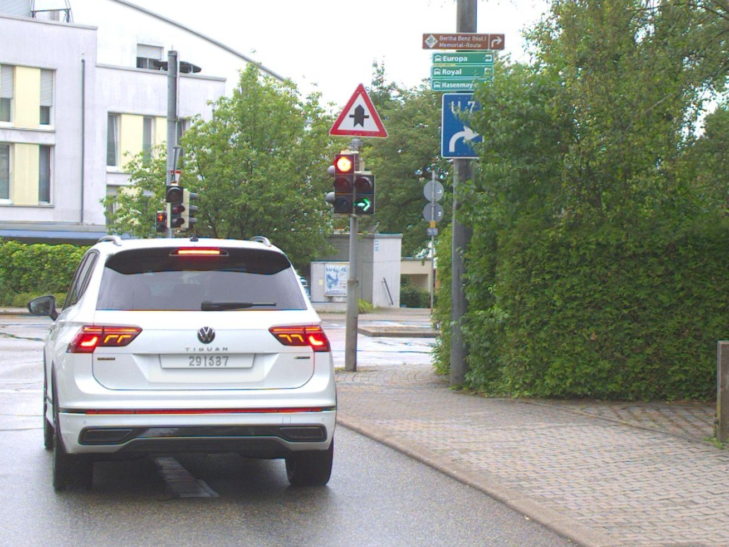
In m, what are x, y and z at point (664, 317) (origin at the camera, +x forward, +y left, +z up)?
(19.66, -3.09, -0.45)

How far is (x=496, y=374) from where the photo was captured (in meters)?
21.4

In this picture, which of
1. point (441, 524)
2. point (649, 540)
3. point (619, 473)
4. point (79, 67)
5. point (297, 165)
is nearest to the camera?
point (649, 540)

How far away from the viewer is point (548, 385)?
20061 mm

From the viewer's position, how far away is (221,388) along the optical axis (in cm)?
1147

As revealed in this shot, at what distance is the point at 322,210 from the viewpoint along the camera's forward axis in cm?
5557

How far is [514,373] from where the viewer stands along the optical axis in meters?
21.1

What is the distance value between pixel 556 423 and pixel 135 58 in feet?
201

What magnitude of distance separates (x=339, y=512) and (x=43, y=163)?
59.3 meters

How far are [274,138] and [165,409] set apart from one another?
43205 mm

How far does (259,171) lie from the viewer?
53.0 meters

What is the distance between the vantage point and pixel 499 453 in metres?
14.8

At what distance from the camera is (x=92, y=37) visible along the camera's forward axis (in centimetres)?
7132

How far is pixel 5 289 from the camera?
56.6 m

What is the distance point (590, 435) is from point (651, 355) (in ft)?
13.6

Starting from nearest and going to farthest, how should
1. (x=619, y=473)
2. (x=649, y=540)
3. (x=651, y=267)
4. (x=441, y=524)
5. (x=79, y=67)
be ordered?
(x=649, y=540)
(x=441, y=524)
(x=619, y=473)
(x=651, y=267)
(x=79, y=67)

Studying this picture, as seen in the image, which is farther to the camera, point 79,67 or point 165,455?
point 79,67

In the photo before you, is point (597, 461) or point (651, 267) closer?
point (597, 461)

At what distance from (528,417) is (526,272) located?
270cm

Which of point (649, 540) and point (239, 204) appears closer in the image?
point (649, 540)

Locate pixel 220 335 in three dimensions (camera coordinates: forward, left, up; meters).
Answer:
(11.46, 0.86, -0.37)

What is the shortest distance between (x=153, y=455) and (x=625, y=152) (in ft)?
30.0

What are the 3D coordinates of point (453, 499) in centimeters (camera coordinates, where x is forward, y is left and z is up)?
(1229, -57, -144)
